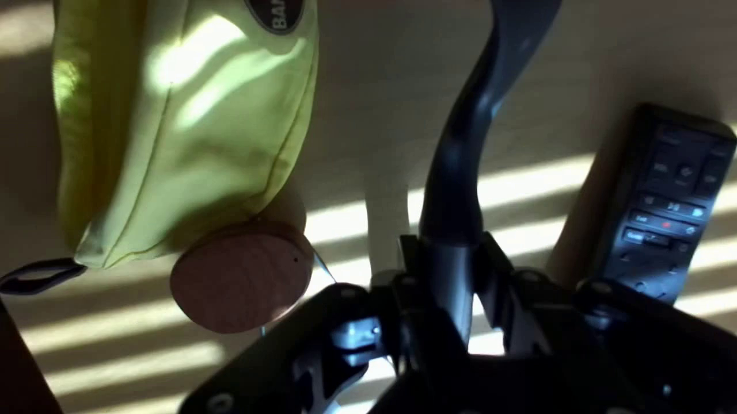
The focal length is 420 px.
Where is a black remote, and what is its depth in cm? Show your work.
Location: (679, 154)
Edges: (615, 189), (709, 217)
Apparent size = sqrt((709 - 615)^2 + (217 - 189)^2) = 98 px
Real size ≈ 4.4 cm
Depth = focal length * real size / apparent size = 420 * 4.4 / 98 = 18.9 cm
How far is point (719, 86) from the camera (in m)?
0.203
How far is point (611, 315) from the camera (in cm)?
11.3
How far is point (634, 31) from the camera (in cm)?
19.6
